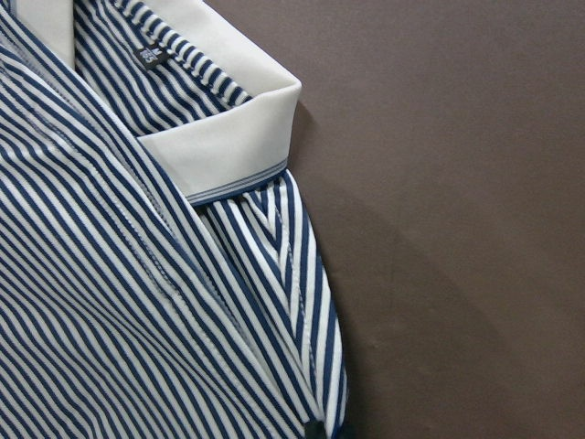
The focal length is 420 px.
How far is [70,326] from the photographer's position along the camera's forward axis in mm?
204

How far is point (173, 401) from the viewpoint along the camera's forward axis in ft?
0.639

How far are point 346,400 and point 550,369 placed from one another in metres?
0.087

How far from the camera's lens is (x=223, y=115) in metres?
0.196

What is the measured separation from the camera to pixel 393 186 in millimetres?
195

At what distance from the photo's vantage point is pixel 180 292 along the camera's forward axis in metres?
0.187

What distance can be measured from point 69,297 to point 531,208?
0.215m

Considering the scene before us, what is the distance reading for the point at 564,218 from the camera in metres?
0.180

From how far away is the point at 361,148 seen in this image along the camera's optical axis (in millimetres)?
199

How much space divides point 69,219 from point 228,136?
0.283ft

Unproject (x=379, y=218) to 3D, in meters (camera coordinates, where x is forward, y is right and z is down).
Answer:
(0.195, 0.040, 0.000)

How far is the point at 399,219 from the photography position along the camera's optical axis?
0.635 ft

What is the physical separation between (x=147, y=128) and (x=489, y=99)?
0.534ft

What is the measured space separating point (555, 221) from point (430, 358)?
0.261 feet

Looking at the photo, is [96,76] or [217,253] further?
[96,76]

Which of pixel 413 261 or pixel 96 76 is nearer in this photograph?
pixel 413 261

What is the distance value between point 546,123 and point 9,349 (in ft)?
0.908

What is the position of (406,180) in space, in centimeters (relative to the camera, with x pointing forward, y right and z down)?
(19.4, 5.2, -1.7)

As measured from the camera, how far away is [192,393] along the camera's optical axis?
7.59 inches

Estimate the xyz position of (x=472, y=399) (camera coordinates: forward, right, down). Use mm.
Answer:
(182, 77, 78)
